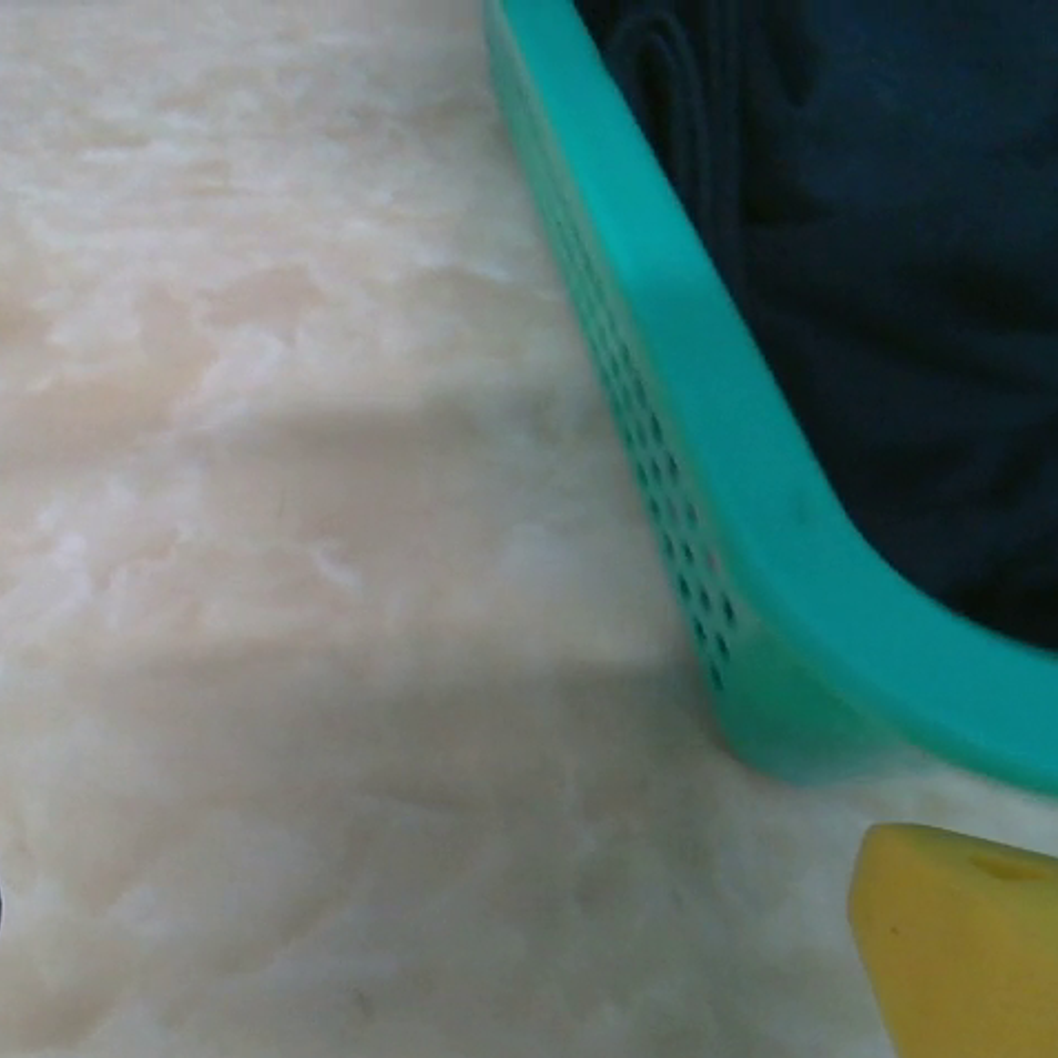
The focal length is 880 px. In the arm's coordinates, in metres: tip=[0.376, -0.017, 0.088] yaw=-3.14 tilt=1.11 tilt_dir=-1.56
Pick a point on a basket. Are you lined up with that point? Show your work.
Basket: pixel (746, 497)
Going straight down, the gripper lands at: (431, 1004)
Offset right in the image ≈ 0.032 m
Offset up in the image ≈ 0.027 m
Image right, in the arm's axes = (cos(yaw), sin(yaw)) = (cos(-3.14), sin(-3.14)) = (-1.000, -0.002)
Image up, in the arm's axes = (-sin(yaw), cos(yaw)) = (0.002, -1.000)
Move = offset right × image right + offset up × image up = 0.032 × (-1.000, -0.002) + 0.027 × (0.002, -1.000) = (-0.032, -0.027) m
Goal = tip + move = (0.376, -0.017) + (-0.032, -0.027) = (0.344, -0.044) m
Distance to move = √((-0.032)² + (-0.027)²) = 0.042 m
Lined up (within 0.02 m)? 0.042 ≥ 0.02, so no
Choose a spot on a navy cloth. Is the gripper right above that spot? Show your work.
Navy cloth: pixel (899, 176)
Going straight down, the gripper lands at: (431, 1004)
Offset right in the image ≈ 0.071 m
Offset up in the image ≈ 0.092 m
Image right, in the arm's axes = (cos(yaw), sin(yaw)) = (cos(-3.14), sin(-3.14)) = (-1.000, -0.002)
Image up, in the arm's axes = (-sin(yaw), cos(yaw)) = (0.002, -1.000)
Move = offset right × image right + offset up × image up = 0.071 × (-1.000, -0.002) + 0.092 × (0.002, -1.000) = (-0.071, -0.092) m
Goal = tip + move = (0.376, -0.017) + (-0.071, -0.092) = (0.305, -0.109) m
Distance to move = √((-0.071)² + (-0.092)²) = 0.116 m
Lined up (within 0.02 m)? 0.116 ≥ 0.02, so no
